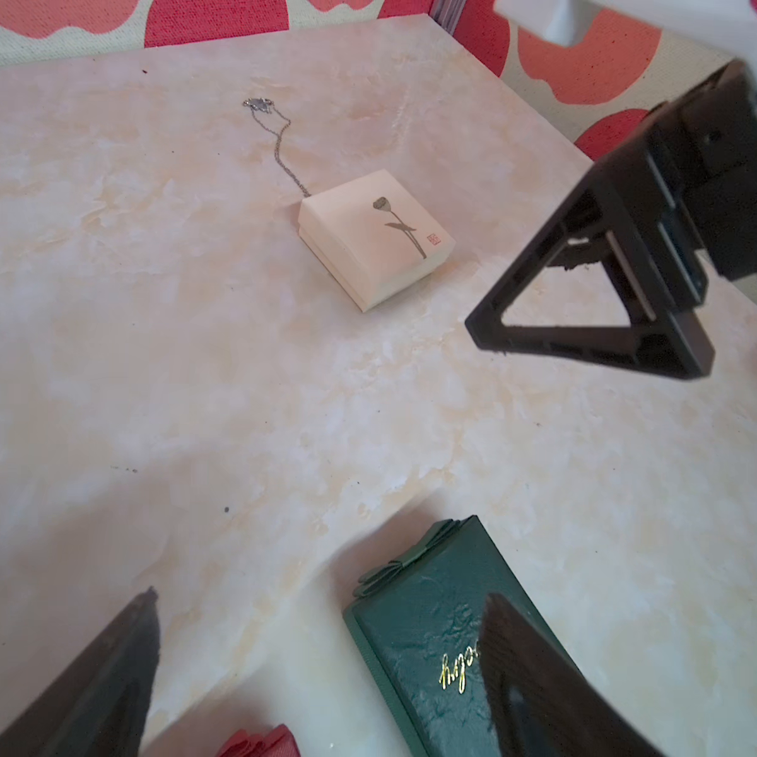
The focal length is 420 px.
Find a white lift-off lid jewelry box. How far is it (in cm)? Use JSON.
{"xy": [373, 238], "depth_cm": 31.2}
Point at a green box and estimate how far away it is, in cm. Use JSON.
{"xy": [439, 648], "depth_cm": 19.3}
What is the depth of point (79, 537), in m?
0.214
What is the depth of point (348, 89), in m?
0.466
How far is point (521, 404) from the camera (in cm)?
31.6
